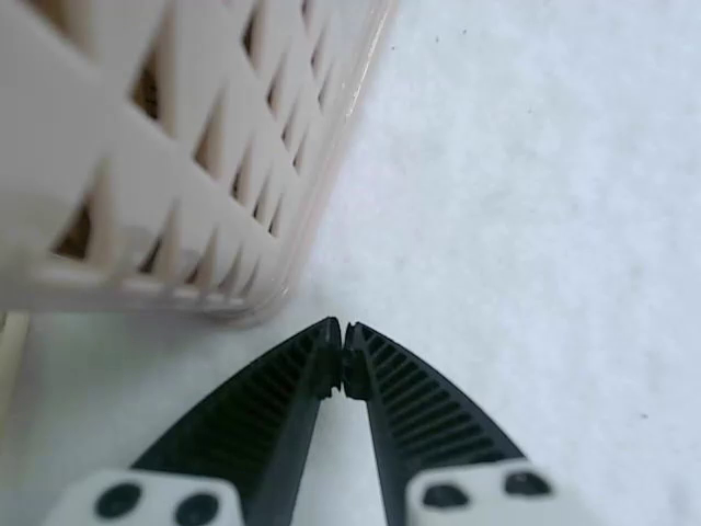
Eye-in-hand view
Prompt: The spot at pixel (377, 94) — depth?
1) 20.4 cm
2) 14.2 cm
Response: 2) 14.2 cm

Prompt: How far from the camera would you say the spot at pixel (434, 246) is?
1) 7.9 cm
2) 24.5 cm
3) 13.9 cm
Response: 3) 13.9 cm

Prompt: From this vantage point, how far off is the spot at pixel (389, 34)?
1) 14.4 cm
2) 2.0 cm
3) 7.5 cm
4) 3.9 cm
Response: 1) 14.4 cm

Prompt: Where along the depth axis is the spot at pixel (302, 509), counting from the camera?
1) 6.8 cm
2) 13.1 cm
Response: 2) 13.1 cm

